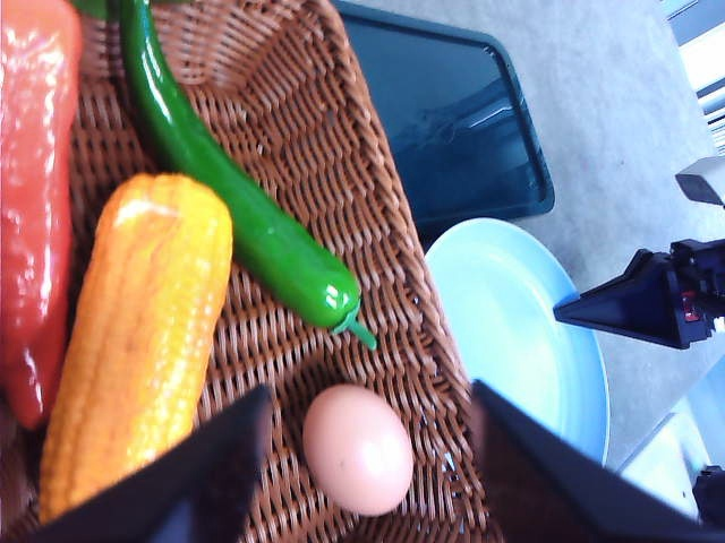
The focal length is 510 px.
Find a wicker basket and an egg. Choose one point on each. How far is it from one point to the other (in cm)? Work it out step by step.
Wicker basket: pixel (341, 170), depth ≈ 25.2 cm
Egg: pixel (357, 450), depth ≈ 21.0 cm
Difference across the image ≈ 12.3 cm
Depth difference = 25.2 − 21.0 = 4.2 cm
Total distance = √(difference across the image² + depth difference²) = √(12.3² + 4.2²) = 13.0 cm
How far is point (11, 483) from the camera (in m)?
0.17
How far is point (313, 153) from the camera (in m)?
0.26
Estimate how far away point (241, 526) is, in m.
0.11
